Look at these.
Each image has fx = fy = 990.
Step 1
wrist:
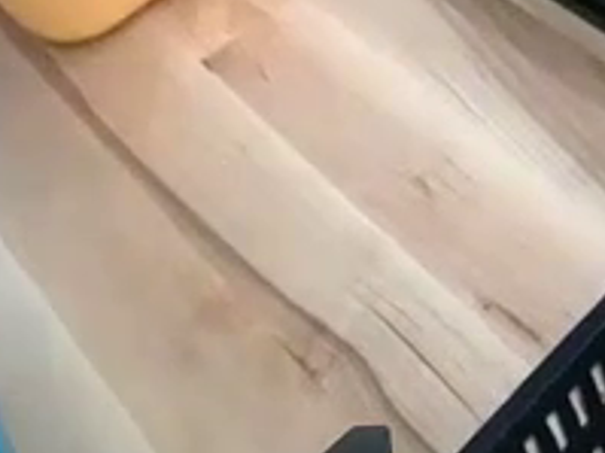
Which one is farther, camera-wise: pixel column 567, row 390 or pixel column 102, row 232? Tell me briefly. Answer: Looks like pixel column 102, row 232.
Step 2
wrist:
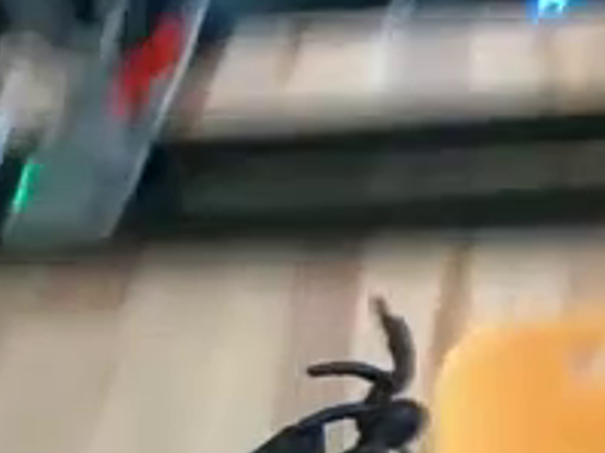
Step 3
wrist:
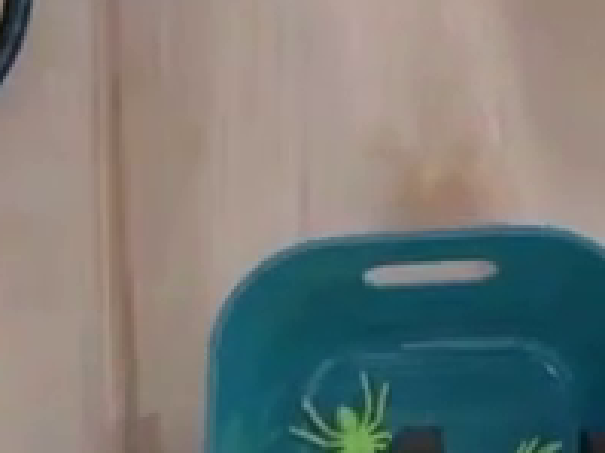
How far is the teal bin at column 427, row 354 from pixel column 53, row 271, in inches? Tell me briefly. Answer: Best guess: 4.7 inches.
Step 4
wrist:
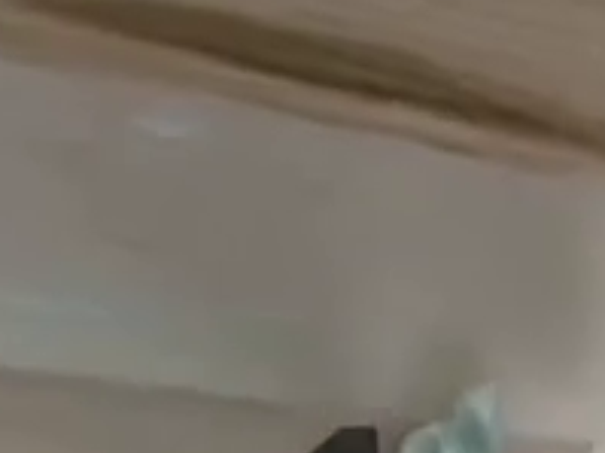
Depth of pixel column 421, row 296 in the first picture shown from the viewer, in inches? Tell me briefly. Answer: Close to 10.6 inches.
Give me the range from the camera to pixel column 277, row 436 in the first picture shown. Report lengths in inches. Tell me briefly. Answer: Depth: 10.1 inches.
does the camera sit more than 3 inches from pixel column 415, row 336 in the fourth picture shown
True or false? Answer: true
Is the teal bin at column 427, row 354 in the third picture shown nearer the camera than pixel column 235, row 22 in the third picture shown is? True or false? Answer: true
